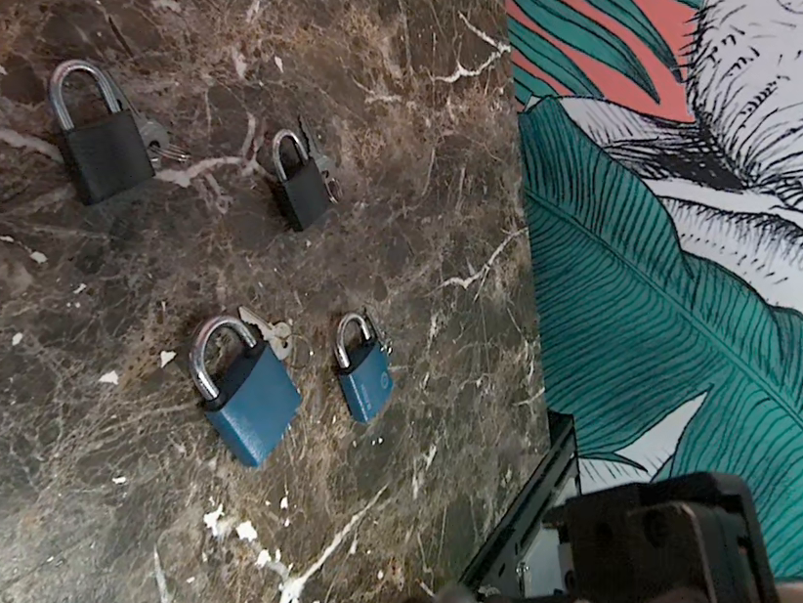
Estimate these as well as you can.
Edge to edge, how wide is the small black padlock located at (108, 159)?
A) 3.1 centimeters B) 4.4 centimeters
A) 3.1 centimeters
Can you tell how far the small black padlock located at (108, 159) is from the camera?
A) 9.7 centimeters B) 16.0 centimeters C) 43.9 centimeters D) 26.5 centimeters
D) 26.5 centimeters
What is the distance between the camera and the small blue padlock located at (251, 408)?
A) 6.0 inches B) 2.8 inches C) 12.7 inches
C) 12.7 inches
